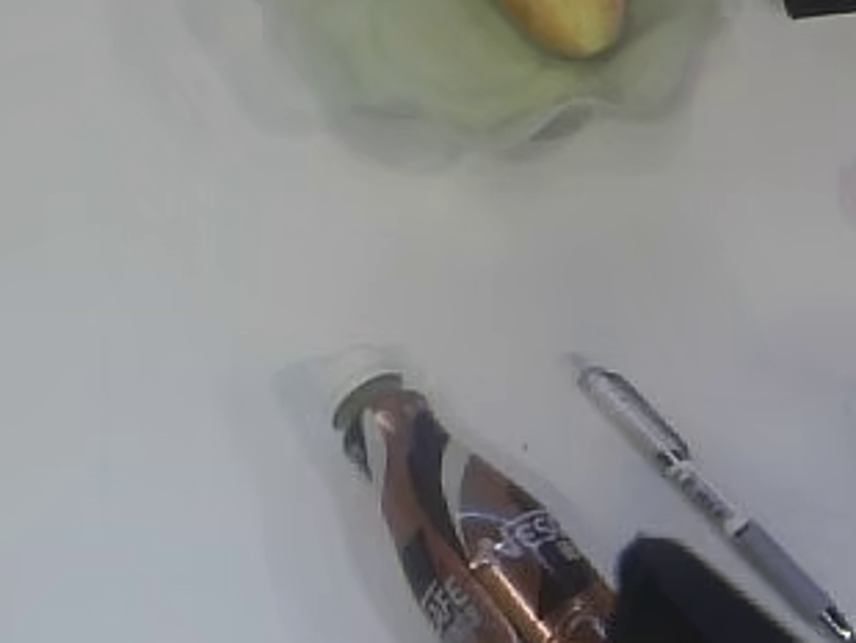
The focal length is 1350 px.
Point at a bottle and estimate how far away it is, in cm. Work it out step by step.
Position in the image: (517, 602)
Endpoints: (417, 599), (545, 507)
Apparent size = sqrt((545 - 417)^2 + (599 - 507)^2) = 158 px
Real size ≈ 5.5 cm
Depth = focal length * real size / apparent size = 1350 * 5.5 / 158 = 47.0 cm
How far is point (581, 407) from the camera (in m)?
0.547
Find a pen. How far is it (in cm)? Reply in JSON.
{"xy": [614, 396], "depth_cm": 54.1}
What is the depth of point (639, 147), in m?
0.613
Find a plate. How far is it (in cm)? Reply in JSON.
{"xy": [368, 1], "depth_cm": 65.9}
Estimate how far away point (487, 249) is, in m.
0.588
